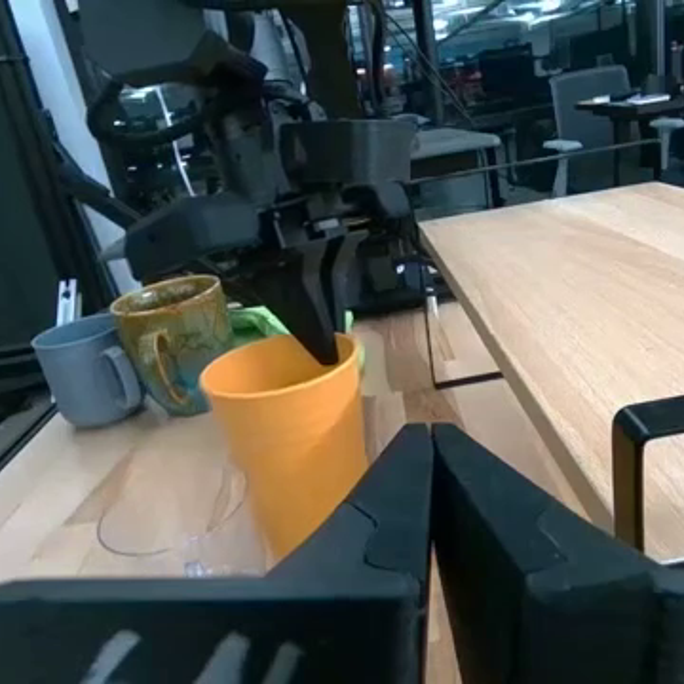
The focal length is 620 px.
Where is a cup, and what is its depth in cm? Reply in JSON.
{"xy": [171, 316], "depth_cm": 53.5}
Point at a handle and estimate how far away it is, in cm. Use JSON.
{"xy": [122, 367], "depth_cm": 57.0}
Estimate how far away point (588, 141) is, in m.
3.45
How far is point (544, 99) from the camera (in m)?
3.87
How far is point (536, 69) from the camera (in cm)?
382.4
